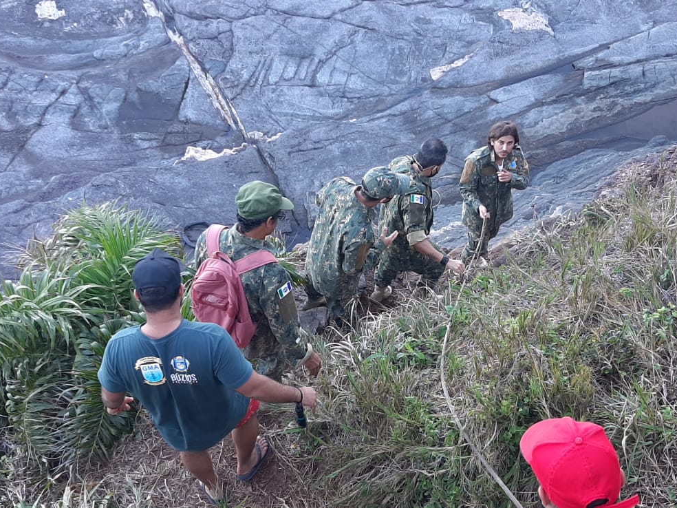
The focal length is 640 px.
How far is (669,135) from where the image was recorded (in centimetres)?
652

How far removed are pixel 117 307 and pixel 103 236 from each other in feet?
1.70

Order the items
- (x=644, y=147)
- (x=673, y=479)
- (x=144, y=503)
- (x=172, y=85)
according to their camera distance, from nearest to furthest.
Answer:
(x=673, y=479), (x=144, y=503), (x=644, y=147), (x=172, y=85)

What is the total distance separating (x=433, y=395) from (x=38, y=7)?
7749 millimetres

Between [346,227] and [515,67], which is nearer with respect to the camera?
[346,227]

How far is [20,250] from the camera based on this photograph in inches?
199

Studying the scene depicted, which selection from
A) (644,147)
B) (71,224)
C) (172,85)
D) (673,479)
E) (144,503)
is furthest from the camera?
(172,85)

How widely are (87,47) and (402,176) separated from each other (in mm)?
5742

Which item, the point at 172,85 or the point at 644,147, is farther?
the point at 172,85

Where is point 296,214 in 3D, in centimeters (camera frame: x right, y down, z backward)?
(-40, -40, -645)

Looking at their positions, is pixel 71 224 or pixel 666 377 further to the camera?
pixel 71 224

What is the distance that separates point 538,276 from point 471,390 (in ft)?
3.83

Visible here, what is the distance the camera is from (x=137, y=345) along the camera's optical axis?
2.43 m

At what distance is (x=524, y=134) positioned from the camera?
685 centimetres

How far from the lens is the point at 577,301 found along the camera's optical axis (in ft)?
11.1

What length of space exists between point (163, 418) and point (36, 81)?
20.3 ft

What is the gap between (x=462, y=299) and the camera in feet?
13.0

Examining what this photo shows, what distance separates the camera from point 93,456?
3.61 m

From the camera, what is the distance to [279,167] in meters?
6.78

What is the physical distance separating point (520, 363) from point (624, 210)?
196cm

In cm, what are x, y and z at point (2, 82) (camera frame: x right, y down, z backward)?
(-374, -192, -755)

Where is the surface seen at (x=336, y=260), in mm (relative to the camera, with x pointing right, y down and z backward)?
(-9, 40, -3906)

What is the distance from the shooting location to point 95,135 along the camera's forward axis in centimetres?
714
